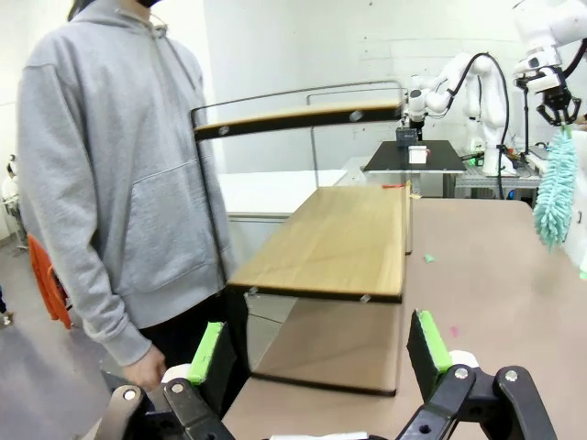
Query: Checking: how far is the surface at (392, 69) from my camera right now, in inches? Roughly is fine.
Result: ~125 in
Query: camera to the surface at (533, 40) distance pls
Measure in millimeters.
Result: ~532 mm
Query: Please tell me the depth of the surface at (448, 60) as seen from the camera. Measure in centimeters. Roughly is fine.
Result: ~294 cm
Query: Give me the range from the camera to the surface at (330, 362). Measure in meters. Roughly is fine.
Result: ~0.45 m
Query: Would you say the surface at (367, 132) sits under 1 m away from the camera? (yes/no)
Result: no
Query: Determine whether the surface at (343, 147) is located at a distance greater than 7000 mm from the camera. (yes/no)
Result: no
